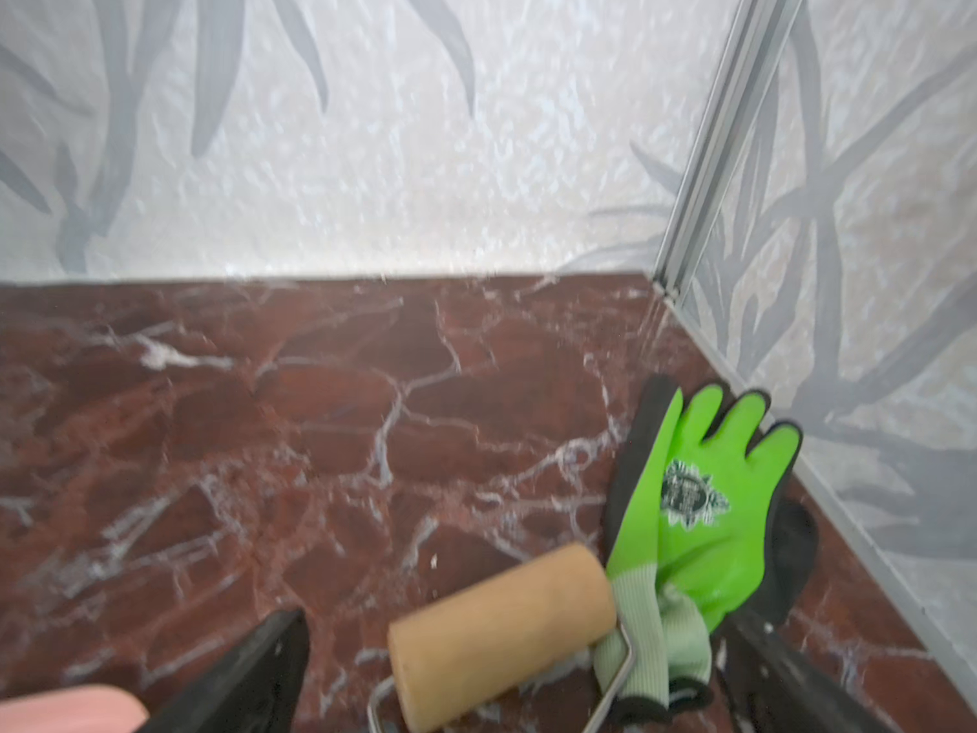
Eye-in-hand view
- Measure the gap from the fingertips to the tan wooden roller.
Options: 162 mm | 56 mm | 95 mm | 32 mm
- 95 mm
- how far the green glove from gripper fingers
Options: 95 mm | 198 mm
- 198 mm
